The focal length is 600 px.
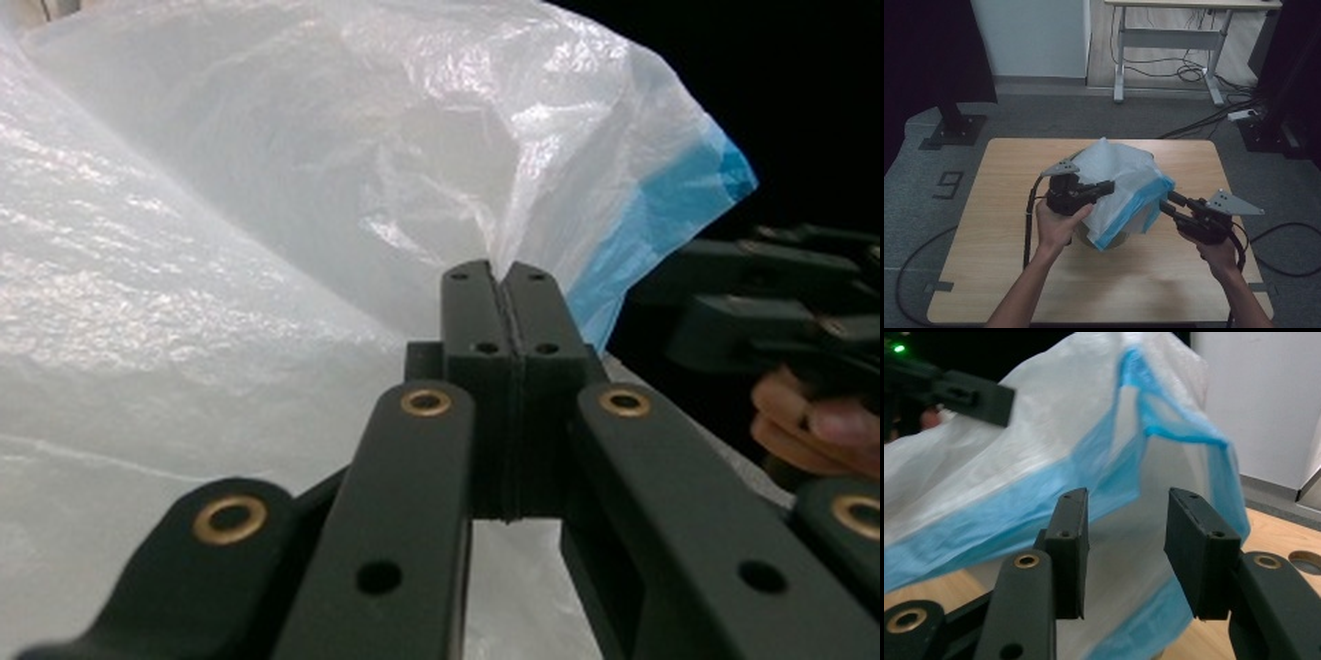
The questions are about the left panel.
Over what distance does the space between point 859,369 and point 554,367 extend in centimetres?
16.0

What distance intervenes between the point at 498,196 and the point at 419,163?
0.03 m

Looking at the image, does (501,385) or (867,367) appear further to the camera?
(867,367)

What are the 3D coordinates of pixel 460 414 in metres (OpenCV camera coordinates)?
(0.003, 0.010, 0.073)

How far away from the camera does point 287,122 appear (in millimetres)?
166

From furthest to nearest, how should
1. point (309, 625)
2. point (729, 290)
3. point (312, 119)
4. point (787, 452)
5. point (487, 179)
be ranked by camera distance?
point (787, 452) → point (729, 290) → point (312, 119) → point (487, 179) → point (309, 625)

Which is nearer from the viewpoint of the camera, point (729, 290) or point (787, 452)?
point (729, 290)

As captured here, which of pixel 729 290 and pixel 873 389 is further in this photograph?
pixel 729 290

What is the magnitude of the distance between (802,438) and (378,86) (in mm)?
220

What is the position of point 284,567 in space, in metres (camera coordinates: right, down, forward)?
(-0.014, 0.022, 0.056)

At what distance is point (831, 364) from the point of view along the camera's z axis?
0.19 m

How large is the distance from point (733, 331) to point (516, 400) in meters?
0.13

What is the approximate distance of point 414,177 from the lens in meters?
0.15

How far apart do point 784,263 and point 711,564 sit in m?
0.20

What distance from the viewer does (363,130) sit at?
0.506ft

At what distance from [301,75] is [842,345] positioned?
0.18 meters

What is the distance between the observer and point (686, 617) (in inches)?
1.98

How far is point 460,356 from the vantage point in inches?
3.33

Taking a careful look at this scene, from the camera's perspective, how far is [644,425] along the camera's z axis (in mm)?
72

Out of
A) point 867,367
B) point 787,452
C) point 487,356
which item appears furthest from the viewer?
point 787,452

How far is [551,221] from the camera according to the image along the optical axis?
0.420 ft

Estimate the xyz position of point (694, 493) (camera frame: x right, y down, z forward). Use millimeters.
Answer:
(26, 17, 60)

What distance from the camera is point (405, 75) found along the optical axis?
5.89 inches
